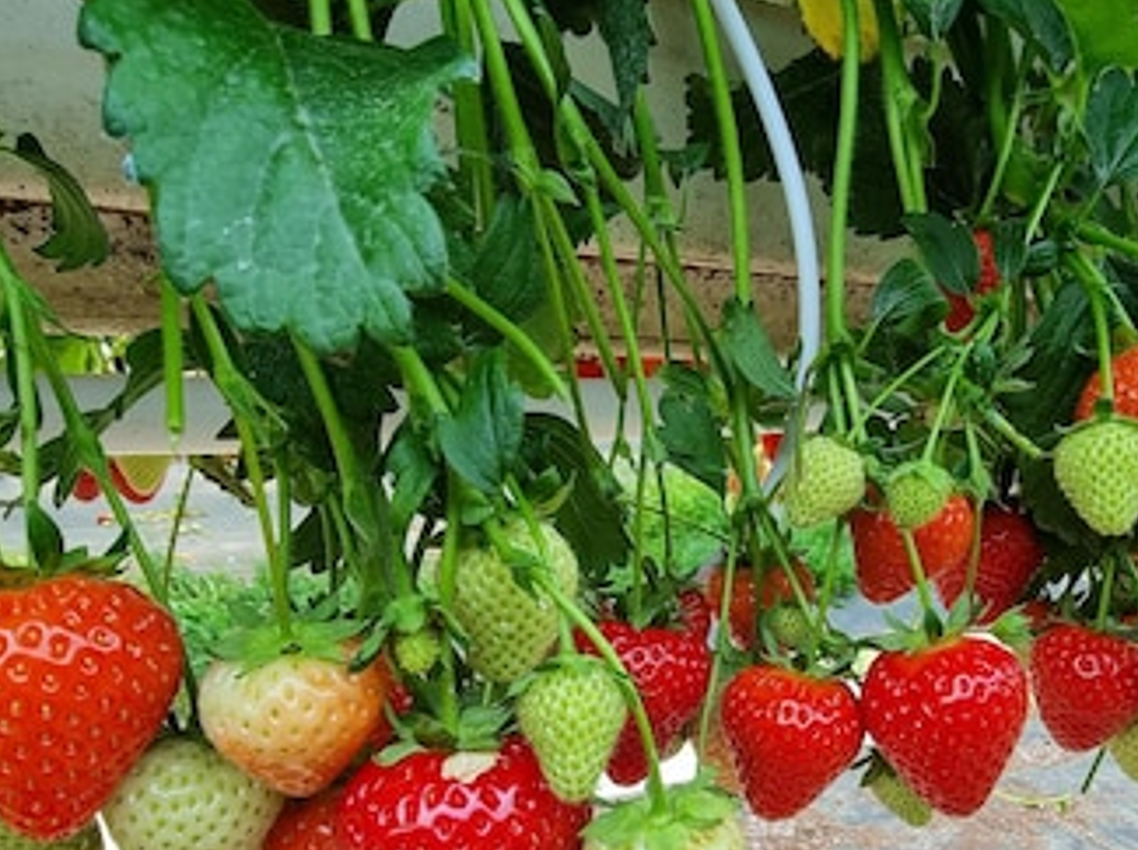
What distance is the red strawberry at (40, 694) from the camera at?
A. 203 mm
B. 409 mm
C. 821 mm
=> A. 203 mm
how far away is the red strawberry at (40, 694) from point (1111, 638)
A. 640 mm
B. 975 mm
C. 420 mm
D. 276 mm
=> D. 276 mm
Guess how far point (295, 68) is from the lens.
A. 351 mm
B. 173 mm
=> B. 173 mm
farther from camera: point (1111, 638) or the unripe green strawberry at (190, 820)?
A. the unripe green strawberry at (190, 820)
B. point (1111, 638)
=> B. point (1111, 638)
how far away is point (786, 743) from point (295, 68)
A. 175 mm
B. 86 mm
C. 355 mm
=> A. 175 mm
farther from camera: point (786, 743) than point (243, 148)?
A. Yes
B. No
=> A. Yes
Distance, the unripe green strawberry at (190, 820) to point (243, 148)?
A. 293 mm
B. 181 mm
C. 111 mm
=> C. 111 mm
